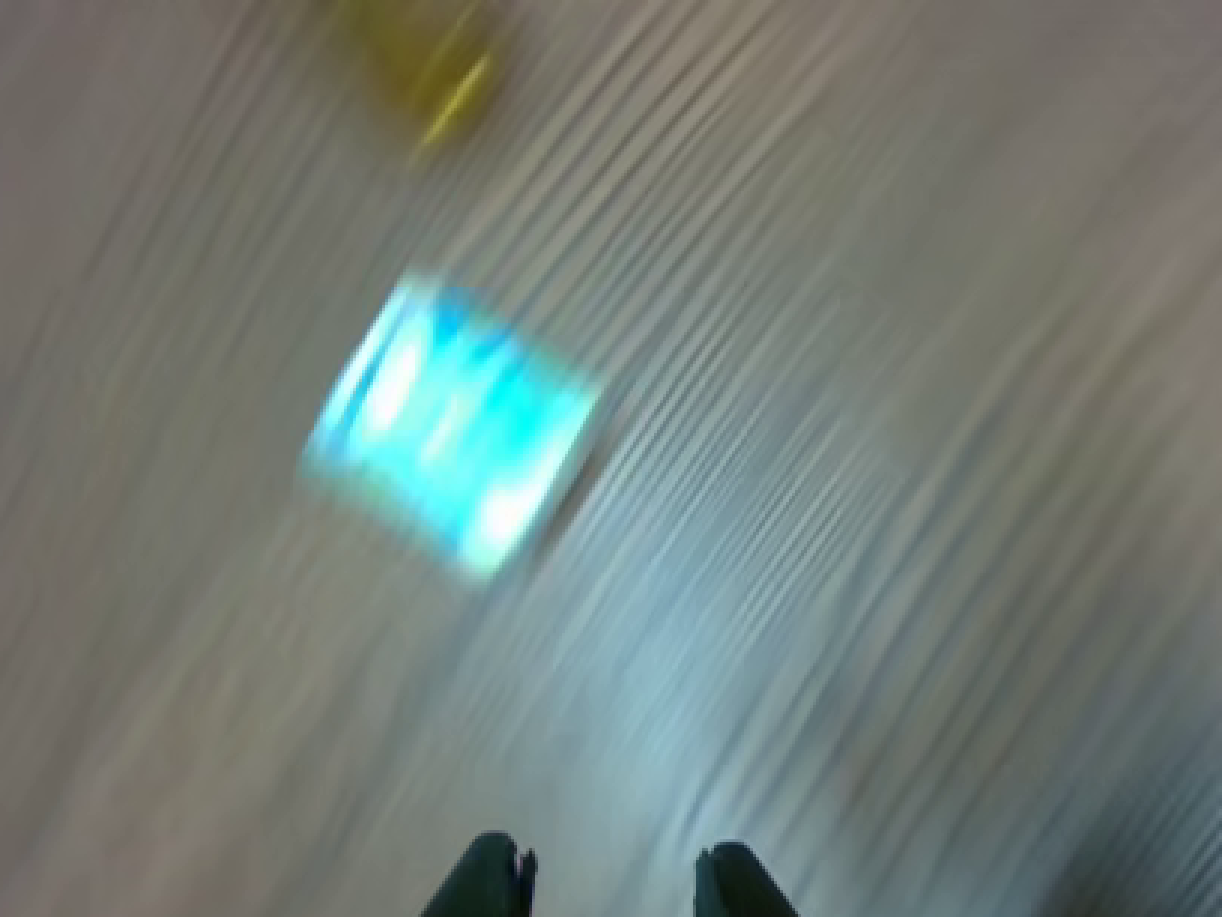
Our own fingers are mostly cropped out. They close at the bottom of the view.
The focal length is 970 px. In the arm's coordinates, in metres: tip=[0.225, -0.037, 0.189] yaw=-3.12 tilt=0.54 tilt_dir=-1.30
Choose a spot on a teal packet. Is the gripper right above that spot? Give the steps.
Teal packet: at (458, 416)
Spot straight below the gripper: (741, 709)
Error right in the picture: about -0.090 m
Error up in the picture: about 0.091 m
Picture right, in the arm's axes = (cos(yaw), sin(yaw)) = (cos(-3.12), sin(-3.12)) = (-1.000, -0.022)
Picture up, in the arm's axes = (-sin(yaw), cos(yaw)) = (0.022, -1.000)
Move = error right * picture right + error up * picture up = -0.090 * (-1.000, -0.022) + 0.091 * (0.022, -1.000) = (0.092, -0.089) m
Target = tip + move = (0.225, -0.037) + (0.092, -0.089) = (0.317, -0.126) m
Length of the move = sqrt(0.092^2 + (-0.089)^2) = 0.128 m
Lined up (within 0.02 m)? 0.128 >= 0.02, so no
